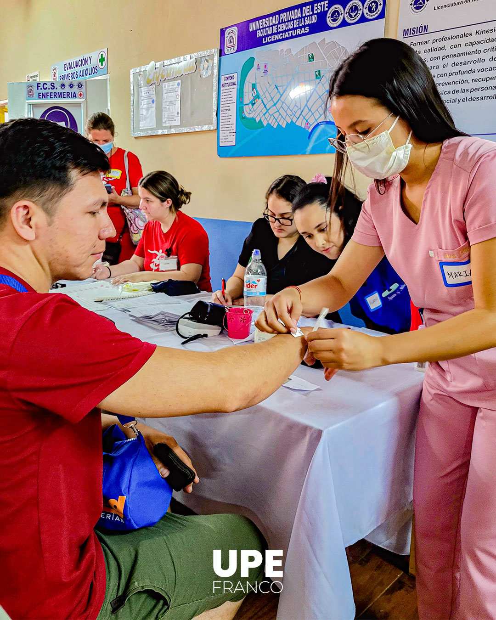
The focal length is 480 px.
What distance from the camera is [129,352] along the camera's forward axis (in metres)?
0.72

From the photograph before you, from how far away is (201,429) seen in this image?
1296 millimetres

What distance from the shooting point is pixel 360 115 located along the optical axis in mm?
1096

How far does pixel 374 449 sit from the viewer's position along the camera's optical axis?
3.77 feet

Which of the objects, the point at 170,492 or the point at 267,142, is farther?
the point at 267,142

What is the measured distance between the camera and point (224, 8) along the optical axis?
11.3 feet

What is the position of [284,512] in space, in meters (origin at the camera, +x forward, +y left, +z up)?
(1.11, -0.09, -0.47)

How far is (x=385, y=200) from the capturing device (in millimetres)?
1268

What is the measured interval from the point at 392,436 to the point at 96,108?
16.0 ft

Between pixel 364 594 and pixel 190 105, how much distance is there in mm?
3595

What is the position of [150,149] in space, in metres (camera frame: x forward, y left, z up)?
(4.46, 0.91, 1.50)

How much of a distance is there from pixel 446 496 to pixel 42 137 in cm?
120

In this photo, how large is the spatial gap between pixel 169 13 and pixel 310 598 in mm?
4333

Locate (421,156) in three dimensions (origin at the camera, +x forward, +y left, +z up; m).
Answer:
(1.12, -0.41, 0.36)

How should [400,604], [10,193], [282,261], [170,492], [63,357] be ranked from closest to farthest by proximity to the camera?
[63,357] < [10,193] < [170,492] < [400,604] < [282,261]

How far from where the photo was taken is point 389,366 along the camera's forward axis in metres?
1.40

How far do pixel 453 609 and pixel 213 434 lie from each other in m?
0.74

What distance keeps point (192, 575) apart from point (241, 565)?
0.15m

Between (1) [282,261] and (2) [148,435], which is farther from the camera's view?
(1) [282,261]

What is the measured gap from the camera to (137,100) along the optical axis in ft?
14.9

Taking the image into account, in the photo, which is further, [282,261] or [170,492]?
[282,261]

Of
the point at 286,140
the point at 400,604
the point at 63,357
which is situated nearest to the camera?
the point at 63,357

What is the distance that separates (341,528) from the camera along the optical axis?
3.58ft
